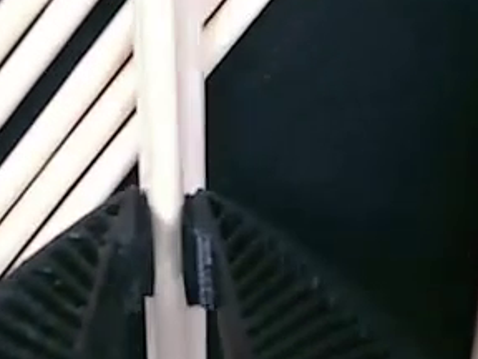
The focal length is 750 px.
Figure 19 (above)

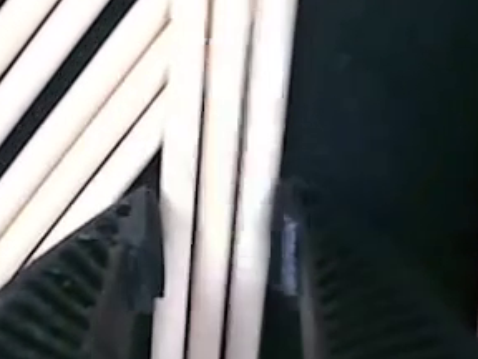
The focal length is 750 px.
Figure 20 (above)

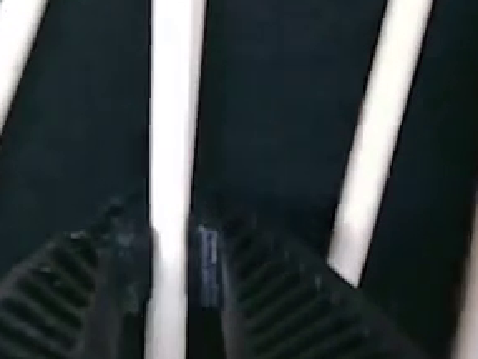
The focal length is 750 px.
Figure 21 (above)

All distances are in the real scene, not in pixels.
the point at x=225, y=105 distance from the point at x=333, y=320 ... 0.042 m
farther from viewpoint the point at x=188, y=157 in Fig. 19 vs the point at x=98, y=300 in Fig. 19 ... the point at x=188, y=157 in Fig. 19
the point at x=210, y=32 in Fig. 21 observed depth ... 0.121 m
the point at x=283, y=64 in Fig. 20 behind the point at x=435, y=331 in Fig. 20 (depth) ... 0.027 m
